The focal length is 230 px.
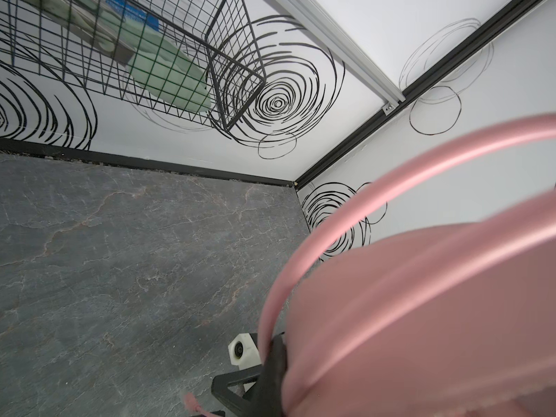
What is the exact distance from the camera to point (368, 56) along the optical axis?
1.562 feet

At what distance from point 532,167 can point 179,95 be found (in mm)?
660

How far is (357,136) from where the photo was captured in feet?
2.353

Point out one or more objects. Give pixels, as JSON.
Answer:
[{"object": "headphones", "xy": [465, 307]}]

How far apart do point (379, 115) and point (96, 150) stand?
70.5cm

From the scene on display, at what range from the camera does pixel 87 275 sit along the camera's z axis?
0.392 metres

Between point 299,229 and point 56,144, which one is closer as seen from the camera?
point 56,144

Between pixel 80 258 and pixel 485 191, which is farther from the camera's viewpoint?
pixel 485 191

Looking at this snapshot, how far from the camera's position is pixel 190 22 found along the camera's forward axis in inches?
12.93

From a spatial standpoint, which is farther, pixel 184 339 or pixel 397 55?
pixel 397 55

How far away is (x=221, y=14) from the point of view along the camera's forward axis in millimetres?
332

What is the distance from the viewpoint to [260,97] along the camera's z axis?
51.3cm

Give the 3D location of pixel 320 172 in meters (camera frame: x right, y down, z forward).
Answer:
(0.155, -0.121, 0.831)

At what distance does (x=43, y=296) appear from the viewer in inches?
13.83

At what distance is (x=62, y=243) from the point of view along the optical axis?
1.281ft

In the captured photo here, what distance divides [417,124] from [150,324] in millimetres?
750

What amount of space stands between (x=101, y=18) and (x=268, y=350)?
0.787 ft

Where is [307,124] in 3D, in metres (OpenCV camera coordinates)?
(0.082, -0.215, 0.635)
